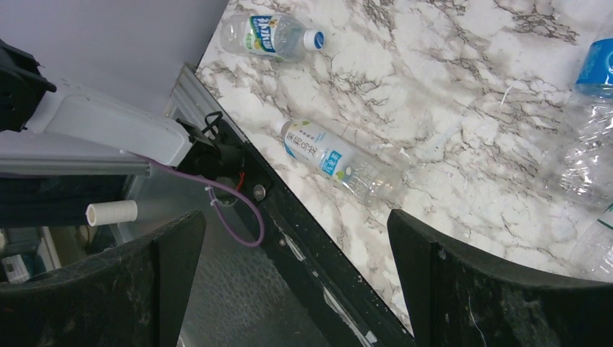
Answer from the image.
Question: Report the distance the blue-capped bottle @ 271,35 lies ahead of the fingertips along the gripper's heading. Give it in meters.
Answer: 0.394 meters

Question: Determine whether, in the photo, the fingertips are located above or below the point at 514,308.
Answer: above

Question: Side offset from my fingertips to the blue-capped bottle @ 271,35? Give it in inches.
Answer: 1.8 inches left

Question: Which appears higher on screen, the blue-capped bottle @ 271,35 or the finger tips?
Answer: the blue-capped bottle @ 271,35

